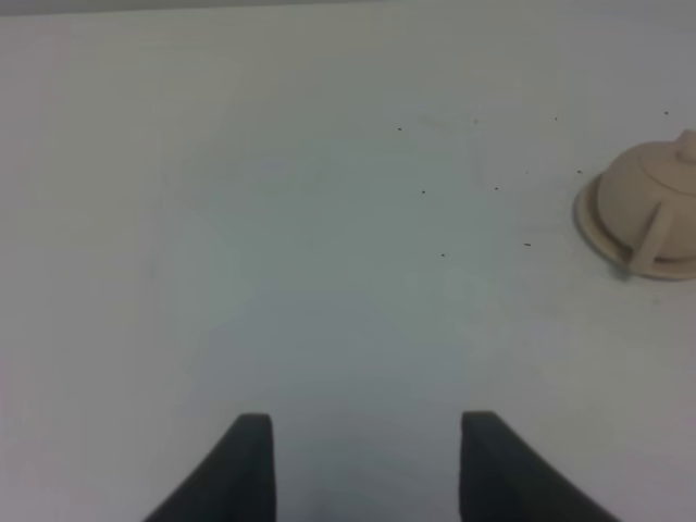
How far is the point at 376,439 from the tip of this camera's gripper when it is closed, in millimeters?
275

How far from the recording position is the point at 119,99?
22.27 inches

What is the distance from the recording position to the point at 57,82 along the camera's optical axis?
57.8 centimetres

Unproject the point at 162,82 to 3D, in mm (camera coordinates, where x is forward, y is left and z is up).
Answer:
(580, 167, 160)

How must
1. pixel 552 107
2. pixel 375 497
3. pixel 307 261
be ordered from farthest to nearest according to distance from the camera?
pixel 552 107 → pixel 307 261 → pixel 375 497

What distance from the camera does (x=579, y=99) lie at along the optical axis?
575mm

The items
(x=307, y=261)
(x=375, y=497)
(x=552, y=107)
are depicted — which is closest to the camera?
(x=375, y=497)

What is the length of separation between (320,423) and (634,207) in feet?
0.82

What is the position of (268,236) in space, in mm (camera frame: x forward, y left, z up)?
(479, 63, 21)

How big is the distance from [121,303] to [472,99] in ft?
1.10

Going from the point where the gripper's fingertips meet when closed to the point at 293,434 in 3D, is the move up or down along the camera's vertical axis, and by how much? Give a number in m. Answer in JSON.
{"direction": "down", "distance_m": 0.070}

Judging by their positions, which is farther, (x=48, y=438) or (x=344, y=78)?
(x=344, y=78)

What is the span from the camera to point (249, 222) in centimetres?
48.7

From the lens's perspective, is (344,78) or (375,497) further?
(344,78)

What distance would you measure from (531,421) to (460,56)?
0.35 meters

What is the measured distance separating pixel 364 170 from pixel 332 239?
0.07 metres

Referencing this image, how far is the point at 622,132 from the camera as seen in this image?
0.55 meters

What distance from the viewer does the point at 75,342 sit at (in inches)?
16.79

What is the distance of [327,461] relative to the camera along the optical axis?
38.1cm

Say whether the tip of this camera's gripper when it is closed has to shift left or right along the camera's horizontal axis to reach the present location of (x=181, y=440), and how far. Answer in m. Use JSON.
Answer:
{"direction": "left", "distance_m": 0.105}

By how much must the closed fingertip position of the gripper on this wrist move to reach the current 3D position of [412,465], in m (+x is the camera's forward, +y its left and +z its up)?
(0.257, -0.030, -0.085)

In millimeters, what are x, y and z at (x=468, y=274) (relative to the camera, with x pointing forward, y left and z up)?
(461, -80, -7)

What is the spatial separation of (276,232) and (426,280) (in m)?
0.12

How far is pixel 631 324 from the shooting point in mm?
441

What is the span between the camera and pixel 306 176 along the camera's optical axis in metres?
0.52

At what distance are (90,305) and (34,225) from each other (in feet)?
0.29

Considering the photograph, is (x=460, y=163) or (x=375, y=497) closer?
(x=375, y=497)
